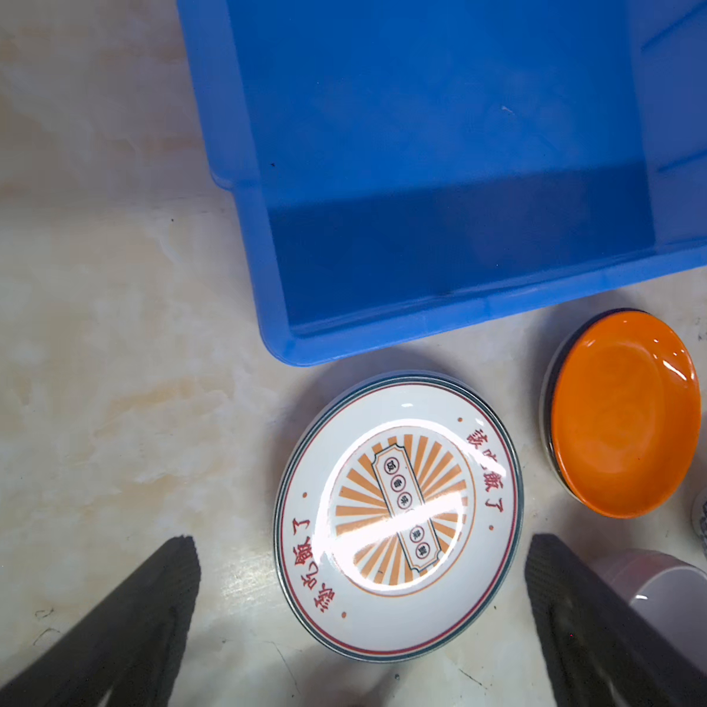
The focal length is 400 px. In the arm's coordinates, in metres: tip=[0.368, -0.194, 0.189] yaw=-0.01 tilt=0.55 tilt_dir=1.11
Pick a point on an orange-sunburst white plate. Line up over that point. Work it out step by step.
Orange-sunburst white plate: pixel (397, 516)
Going straight down, the gripper lands at: (283, 427)
Error right in the image ≈ 0.083 m
Error up in the image ≈ -0.065 m
Image right, in the arm's axes = (cos(yaw), sin(yaw)) = (cos(-0.01), sin(-0.01)) = (1.000, -0.010)
Image up, in the arm's axes = (-sin(yaw), cos(yaw)) = (0.010, 1.000)
Move = error right × image right + error up × image up = 0.083 × (1.000, -0.010) + (-0.065) × (0.010, 1.000) = (0.082, -0.066) m
New position = tip + move = (0.368, -0.194) + (0.082, -0.066) = (0.450, -0.260) m
Length of the move = √(0.082² + (-0.066)²) = 0.105 m
Lined up already (within 0.02 m)? 0.105 ≥ 0.02, so no
